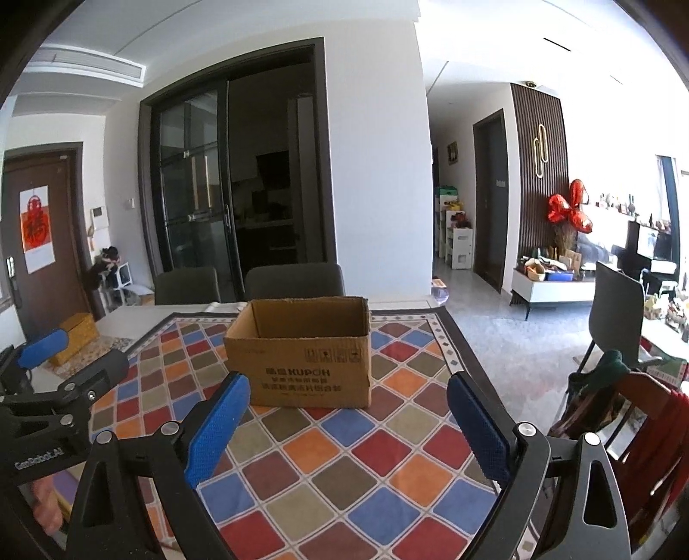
Euclidean the spot at (410,261)–the spot at (151,369) (meters): 1.4
sensor-to-spot at (397,279) distance (meters): 1.6
direct distance the spot at (409,343)–the spot at (382,232) (meters): 1.0
the spot at (410,261) distance from lens (meters): 1.6
